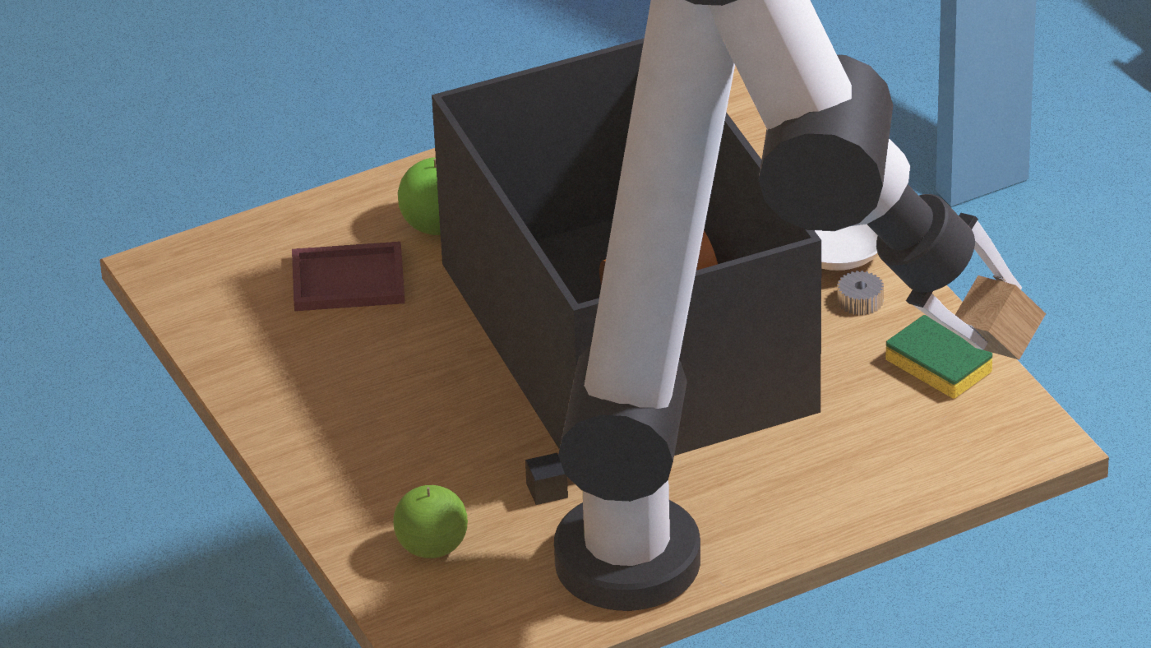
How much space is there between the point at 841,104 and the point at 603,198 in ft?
2.884

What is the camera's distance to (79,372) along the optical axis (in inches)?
226.95

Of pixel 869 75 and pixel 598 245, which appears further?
pixel 598 245

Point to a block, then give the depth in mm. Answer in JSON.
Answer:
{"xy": [546, 479], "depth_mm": 4369}

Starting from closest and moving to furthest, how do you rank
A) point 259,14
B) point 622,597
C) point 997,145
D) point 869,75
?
point 869,75, point 622,597, point 997,145, point 259,14

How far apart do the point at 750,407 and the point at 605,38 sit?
1.925m

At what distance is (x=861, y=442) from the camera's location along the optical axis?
4444mm

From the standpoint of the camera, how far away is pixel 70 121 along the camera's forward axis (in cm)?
618.5

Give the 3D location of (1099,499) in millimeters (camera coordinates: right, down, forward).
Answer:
(646, 216, 5516)

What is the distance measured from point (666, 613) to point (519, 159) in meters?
0.596

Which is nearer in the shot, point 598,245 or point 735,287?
point 735,287

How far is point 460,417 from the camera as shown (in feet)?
14.740

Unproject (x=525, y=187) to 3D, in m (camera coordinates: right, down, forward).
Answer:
(-0.052, -0.141, 4.657)

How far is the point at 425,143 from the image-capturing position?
6120 millimetres

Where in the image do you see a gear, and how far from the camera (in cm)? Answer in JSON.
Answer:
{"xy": [860, 293], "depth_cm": 459.3}

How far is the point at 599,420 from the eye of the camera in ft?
13.545

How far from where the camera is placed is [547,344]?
4.389 meters

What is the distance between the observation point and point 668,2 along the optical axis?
3.850m

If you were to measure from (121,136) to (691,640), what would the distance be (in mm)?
1279
